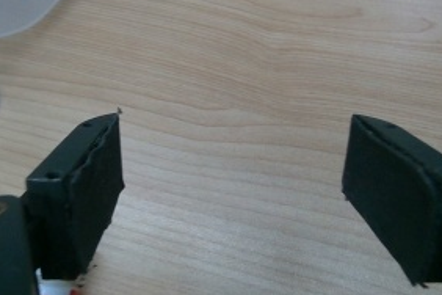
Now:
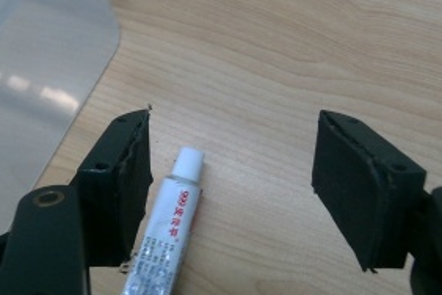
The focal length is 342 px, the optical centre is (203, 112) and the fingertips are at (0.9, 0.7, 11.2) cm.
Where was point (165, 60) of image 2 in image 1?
[49, 126]
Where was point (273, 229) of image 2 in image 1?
out of view
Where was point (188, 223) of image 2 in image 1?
out of view
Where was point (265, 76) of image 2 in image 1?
[167, 131]
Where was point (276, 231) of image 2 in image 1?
out of view
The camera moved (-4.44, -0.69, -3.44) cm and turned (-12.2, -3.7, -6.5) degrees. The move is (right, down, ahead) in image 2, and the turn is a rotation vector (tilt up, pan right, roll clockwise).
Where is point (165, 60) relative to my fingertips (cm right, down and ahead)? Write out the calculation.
Match in image 1: (49, 126)
Lens distortion: small
Without the rotation = (49, 126) rotated by (12.2, 3.7, 6.5) degrees = (76, 37)
Disparity in x = 76 - 165 = -89 px
Pixels from centre = 76 - 203 = -127 px
Depth = (focal length * move right - pixels from centre * move ahead) / disparity = (342 * (-4.44) - (-127) * (-3.44)) / (-89) = (-1518.48 - 436.88) / (-89) = -1955.36 / (-89) = 22.0 cm
Right of the camera = (x - centre x) * depth / focal length = (165 - 203) * 22.0 / 342 = -2.4 cm
Down from the camera = (y - centre y) * depth / focal length = (60 - 112) * 22.0 / 342 = -3.3 cm
Offset = (right, down, depth) - fingertips = (-2.4, -3.3, 22.0) - (0.9, 0.7, 11.2) = (-3.3, -4.0, 10.8) cm
Between the fingers? no
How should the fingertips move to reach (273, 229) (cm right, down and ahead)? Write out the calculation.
Match in image 1: out of view, so can't triangulate
Depth ≈ 18.0 cm
Right of the camera = (x - centre x) * depth / focal length = (273 - 203) * 18.0 / 342 = 3.7 cm
Down from the camera = (y - centre y) * depth / focal length = (229 - 112) * 18.0 / 342 = 6.2 cm
Offset = (right, down, depth) - fingertips = (3.7, 6.2, 18.0) - (0.9, 0.7, 11.2) = (2.8, 5.5, 6.8) cm
Between the fingers? no
